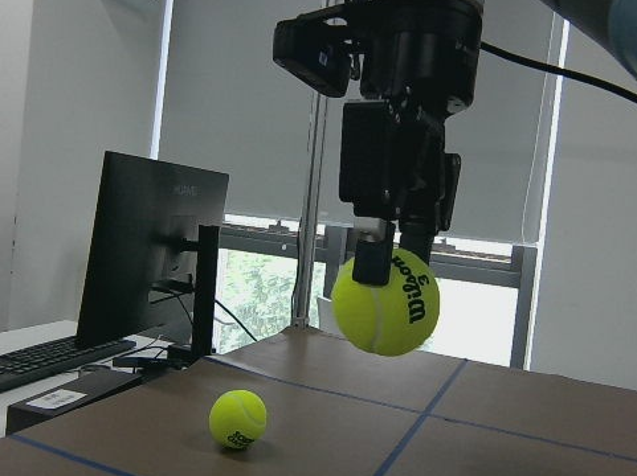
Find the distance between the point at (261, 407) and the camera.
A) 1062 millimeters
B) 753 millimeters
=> B
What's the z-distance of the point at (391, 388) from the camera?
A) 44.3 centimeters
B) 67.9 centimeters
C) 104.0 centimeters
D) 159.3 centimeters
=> C
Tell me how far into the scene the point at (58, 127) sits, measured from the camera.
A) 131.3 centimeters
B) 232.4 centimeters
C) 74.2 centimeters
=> B
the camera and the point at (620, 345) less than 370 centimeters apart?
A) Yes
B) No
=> A
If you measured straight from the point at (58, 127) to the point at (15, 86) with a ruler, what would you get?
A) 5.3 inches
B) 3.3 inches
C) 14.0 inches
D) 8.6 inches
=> D
